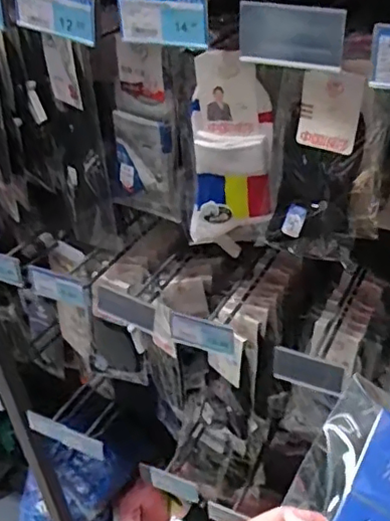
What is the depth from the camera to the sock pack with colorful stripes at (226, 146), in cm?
66.5
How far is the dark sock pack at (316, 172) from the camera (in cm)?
63.1
